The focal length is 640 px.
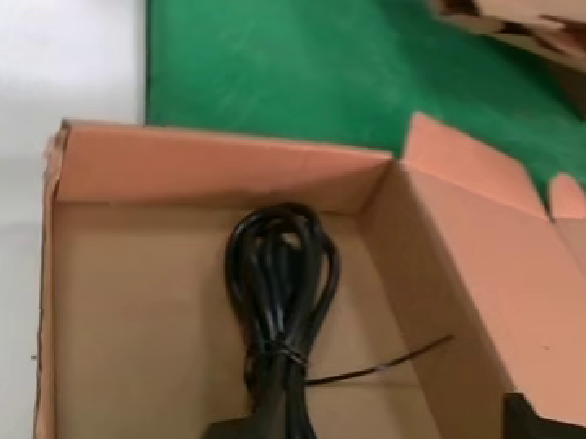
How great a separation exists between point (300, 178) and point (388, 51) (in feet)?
0.78

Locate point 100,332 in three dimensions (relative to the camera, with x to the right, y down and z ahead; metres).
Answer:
(-0.082, 0.048, 0.291)

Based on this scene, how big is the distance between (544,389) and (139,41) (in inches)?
13.93

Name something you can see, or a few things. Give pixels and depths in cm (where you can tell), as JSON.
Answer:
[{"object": "box floor", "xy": [148, 327], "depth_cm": 30.1}, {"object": "cord", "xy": [280, 295]}]

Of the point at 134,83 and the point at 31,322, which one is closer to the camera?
the point at 31,322

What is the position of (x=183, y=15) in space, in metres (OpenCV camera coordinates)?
(-0.080, -0.152, 0.478)

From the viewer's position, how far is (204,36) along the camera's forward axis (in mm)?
467

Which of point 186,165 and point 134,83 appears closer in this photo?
point 186,165

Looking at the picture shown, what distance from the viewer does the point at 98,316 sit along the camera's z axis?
296 mm

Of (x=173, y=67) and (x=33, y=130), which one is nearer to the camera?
(x=33, y=130)

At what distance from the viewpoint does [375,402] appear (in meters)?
0.31

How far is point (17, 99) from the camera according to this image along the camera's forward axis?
386 millimetres

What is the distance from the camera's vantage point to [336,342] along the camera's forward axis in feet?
1.08

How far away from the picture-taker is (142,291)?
1.021ft

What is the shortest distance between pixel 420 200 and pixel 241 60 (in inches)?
7.42

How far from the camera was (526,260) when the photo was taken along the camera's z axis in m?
0.39

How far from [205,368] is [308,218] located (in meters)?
0.10

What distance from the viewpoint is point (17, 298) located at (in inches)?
11.88
